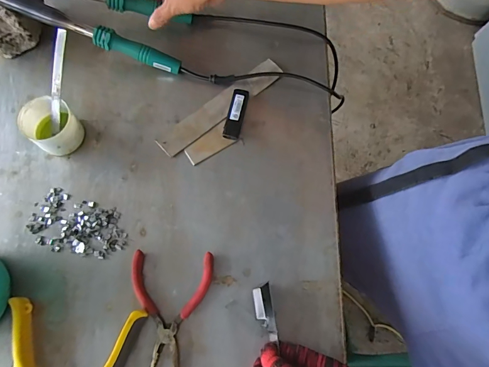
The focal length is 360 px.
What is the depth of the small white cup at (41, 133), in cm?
49.3
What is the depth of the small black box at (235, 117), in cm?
52.4
